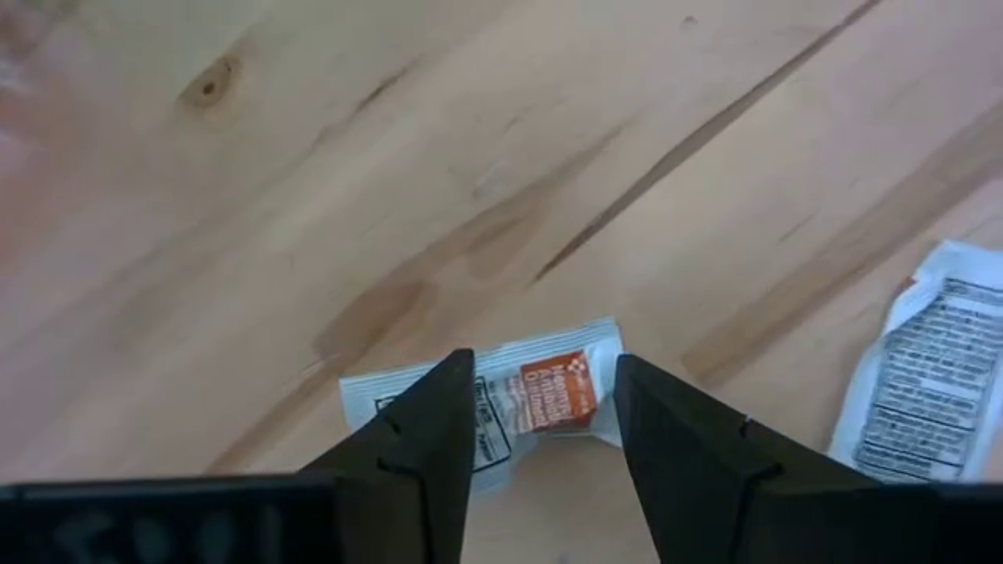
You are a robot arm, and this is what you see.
Question: Looking at the orange label located at column 555, row 378, how wide is it, in metres? Just the number.
Answer: 0.015

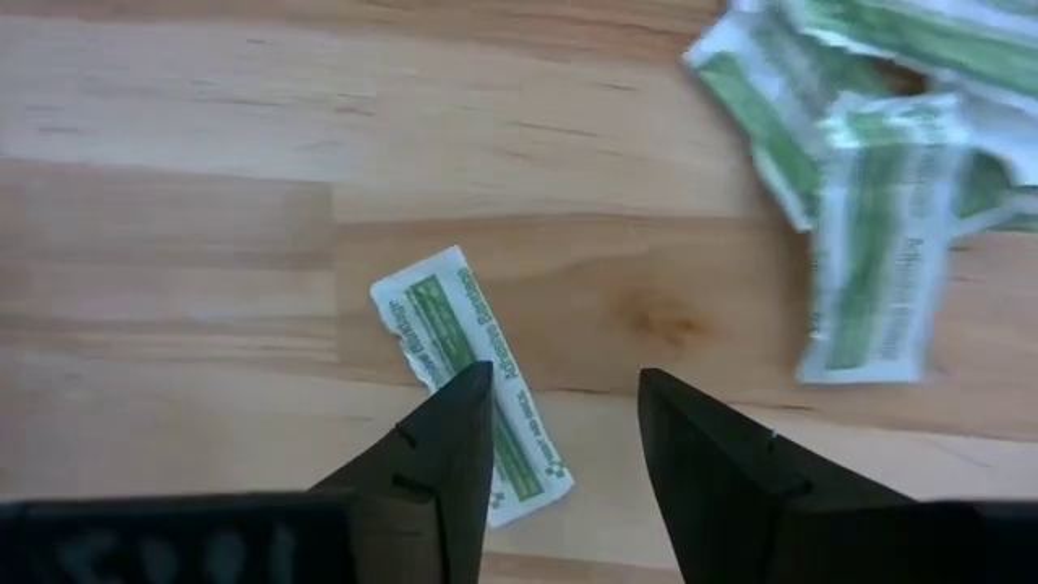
Question: Looking at the green-striped packet located at column 899, row 161, how wide is it, in metres? Just the number.
Answer: 0.025

